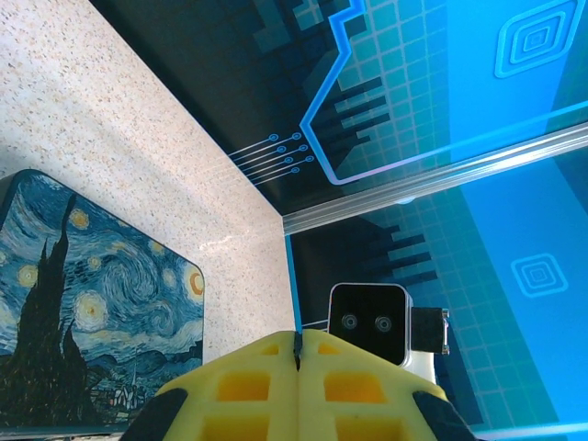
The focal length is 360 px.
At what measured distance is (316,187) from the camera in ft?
2.69

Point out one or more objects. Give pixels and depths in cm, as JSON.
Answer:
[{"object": "tin box", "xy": [101, 303], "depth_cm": 21.2}]

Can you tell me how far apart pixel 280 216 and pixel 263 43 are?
1.401ft

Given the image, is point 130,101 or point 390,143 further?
point 390,143

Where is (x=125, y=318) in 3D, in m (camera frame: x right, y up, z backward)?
(-0.107, -0.062, -0.226)

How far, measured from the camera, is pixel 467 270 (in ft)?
2.36

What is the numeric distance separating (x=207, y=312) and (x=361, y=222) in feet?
1.64

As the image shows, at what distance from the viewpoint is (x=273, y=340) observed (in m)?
0.08

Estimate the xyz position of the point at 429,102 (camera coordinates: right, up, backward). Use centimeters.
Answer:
(24.4, 21.1, -64.0)

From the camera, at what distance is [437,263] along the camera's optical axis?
0.75m

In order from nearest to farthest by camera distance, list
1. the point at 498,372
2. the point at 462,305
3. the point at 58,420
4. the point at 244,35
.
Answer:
the point at 58,420, the point at 244,35, the point at 498,372, the point at 462,305

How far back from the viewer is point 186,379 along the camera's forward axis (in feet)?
0.22

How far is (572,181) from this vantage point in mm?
714

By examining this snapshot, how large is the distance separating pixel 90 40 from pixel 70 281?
0.31 meters

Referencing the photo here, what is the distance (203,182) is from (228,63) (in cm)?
17.9

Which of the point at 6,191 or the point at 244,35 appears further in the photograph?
the point at 244,35

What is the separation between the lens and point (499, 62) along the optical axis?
58.3cm

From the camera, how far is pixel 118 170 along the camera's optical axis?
371 millimetres
